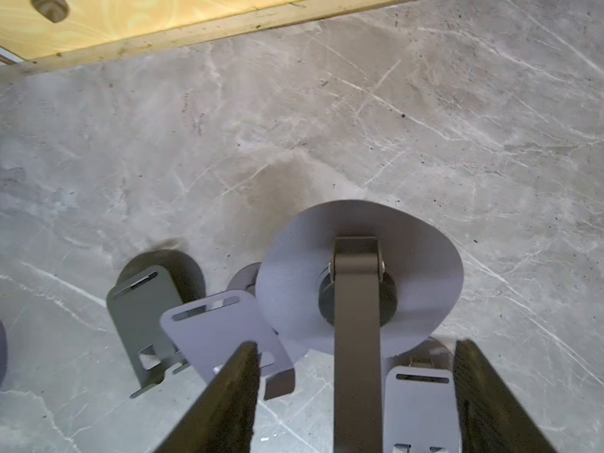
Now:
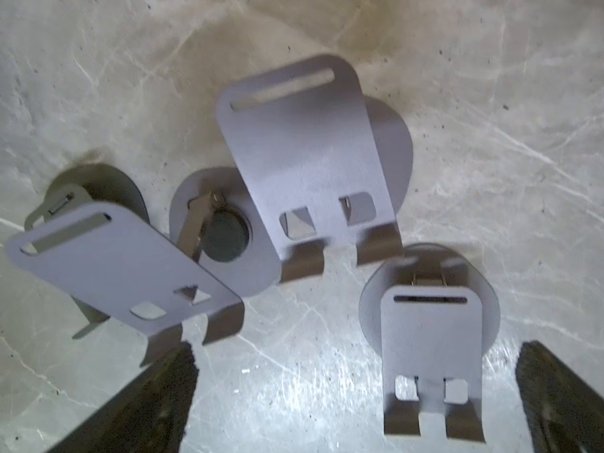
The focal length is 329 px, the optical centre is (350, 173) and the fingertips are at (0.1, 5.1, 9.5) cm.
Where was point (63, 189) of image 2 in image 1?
[149, 269]
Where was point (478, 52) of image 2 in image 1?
[458, 203]
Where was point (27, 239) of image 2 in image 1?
[181, 310]
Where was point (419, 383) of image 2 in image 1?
[411, 451]
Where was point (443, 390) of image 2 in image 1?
out of view
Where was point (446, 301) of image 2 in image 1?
[434, 381]
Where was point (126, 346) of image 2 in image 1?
[160, 412]
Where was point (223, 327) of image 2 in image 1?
[278, 388]
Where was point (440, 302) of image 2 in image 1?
[429, 381]
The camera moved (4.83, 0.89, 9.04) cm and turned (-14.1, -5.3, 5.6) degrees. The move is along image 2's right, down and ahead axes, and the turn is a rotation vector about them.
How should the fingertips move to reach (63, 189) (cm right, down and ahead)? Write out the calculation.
Match in image 1: (149, 269)
Lens distortion: small
Corrected for the turn = (149, 269) rotated by (14.1, 5.3, -5.6) degrees = (202, 199)
Disparity in x = 202 - 63 = 139 px
Pixels from centre = 202 - 350 = -148 px
Depth = (focal length * move right - pixels from centre * move ahead) / disparity = (329 * 4.83 - (-148) * 9.04) / 139 = (1589.07 - (-1337.92)) / 139 = 2926.99 / 139 = 21.1 cm
Right of the camera = (x - centre x) * depth / focal length = (63 - 350) * 21.1 / 329 = -18.4 cm
Down from the camera = (y - centre y) * depth / focal length = (189 - 173) * 21.1 / 329 = 1.0 cm
Offset = (right, down, depth) - fingertips = (-18.4, 1.0, 21.1) - (0.1, 5.1, 9.5) = (-18.5, -4.1, 11.6) cm
Would closing now pinch that exact spot? no
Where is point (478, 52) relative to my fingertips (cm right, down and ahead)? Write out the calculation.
Match in image 1: (458, 203)
Lens distortion: small, but non-square pixels can throw off triangulation
Depth: about 19.0 cm
Right of the camera: about 7.4 cm
Down from the camera: about -6.6 cm
Offset = (right, down, depth) - fingertips = (7.4, -6.6, 19.0) - (0.1, 5.1, 9.5) = (7.3, -11.7, 9.5) cm
Would closing now pinch that exact spot? no
